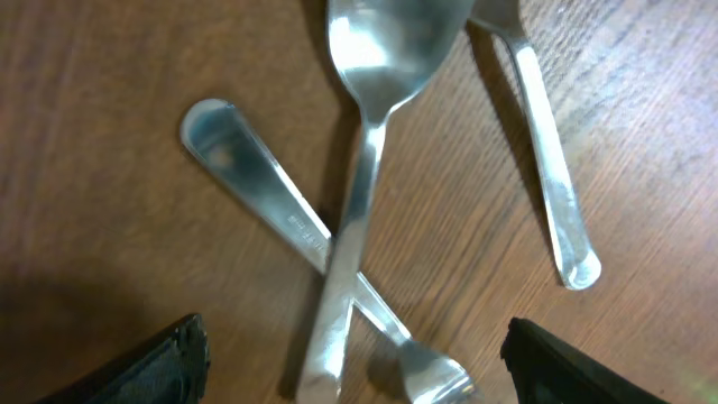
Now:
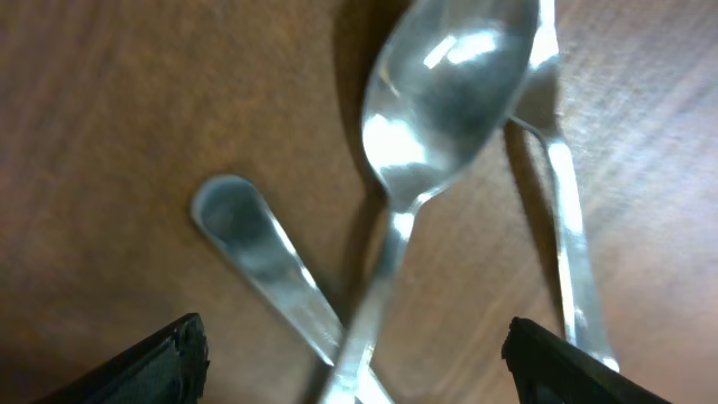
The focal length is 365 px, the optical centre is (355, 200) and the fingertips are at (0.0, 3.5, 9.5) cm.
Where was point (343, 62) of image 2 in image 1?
out of view
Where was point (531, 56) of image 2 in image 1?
out of view
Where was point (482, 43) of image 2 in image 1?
out of view
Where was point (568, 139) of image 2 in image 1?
[534, 40]
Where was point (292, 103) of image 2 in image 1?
[260, 25]
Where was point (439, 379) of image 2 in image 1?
[429, 286]
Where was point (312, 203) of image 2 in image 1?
[291, 122]
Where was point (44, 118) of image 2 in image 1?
[32, 56]
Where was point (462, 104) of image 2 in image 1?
[422, 8]
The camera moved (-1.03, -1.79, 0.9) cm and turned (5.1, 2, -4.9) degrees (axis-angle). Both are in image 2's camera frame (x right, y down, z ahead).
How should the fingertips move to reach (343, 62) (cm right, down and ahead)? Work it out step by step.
In image 1: out of view, so can't triangulate
Depth ≈ 10.3 cm
Right of the camera = (x - centre x) × depth / focal length = (343 - 355) × 10.3 / 365 = -0.3 cm
Down from the camera = (y - centre y) × depth / focal length = (62 - 200) × 10.3 / 365 = -3.9 cm
Offset = (right, down, depth) - fingertips = (-0.3, -3.9, 10.3) - (0.0, 3.5, 9.5) = (-0.3, -7.4, 0.8) cm
Is that point where the fingertips would close? no
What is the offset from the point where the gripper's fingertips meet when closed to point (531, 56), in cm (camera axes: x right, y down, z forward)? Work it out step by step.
In image 1: out of view, so can't triangulate
Depth ≈ 10.4 cm
Right of the camera = (x - centre x) × depth / focal length = (531 - 355) × 10.4 / 365 = 5.0 cm
Down from the camera = (y - centre y) × depth / focal length = (56 - 200) × 10.4 / 365 = -4.1 cm
Offset = (right, down, depth) - fingertips = (5.0, -4.1, 10.4) - (0.0, 3.5, 9.5) = (5.0, -7.6, 0.9) cm
Is that point where the fingertips would close? no
